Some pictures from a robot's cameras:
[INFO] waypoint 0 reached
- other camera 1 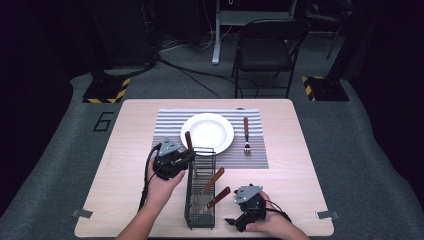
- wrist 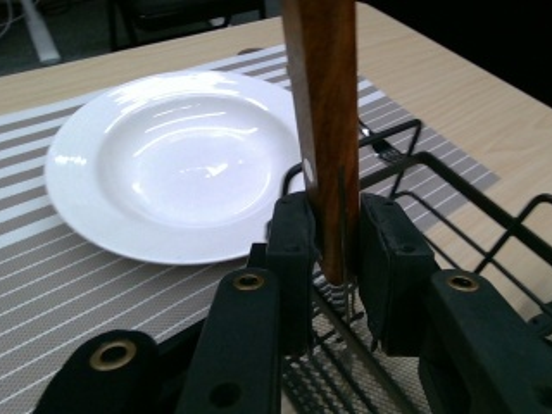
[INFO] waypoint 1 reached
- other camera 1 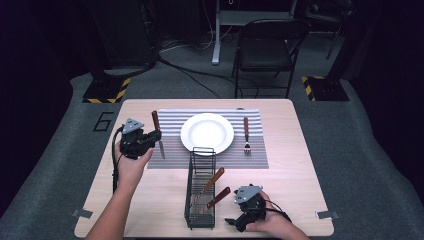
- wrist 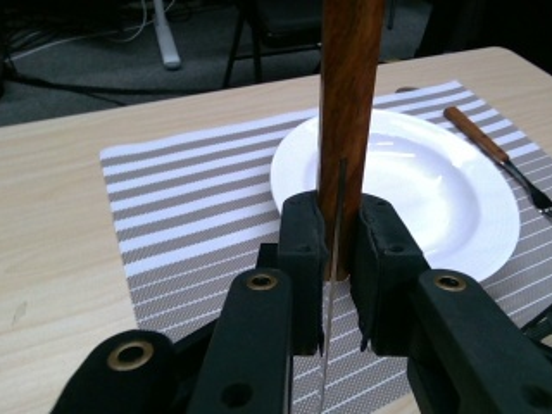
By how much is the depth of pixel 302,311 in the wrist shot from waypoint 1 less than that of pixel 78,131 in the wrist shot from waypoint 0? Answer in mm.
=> 215 mm
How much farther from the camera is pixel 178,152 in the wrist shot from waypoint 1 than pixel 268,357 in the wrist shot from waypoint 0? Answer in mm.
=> 321 mm
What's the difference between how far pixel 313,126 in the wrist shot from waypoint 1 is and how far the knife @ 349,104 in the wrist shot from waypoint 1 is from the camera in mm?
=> 279 mm
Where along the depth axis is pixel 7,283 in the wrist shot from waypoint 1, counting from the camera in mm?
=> 278 mm
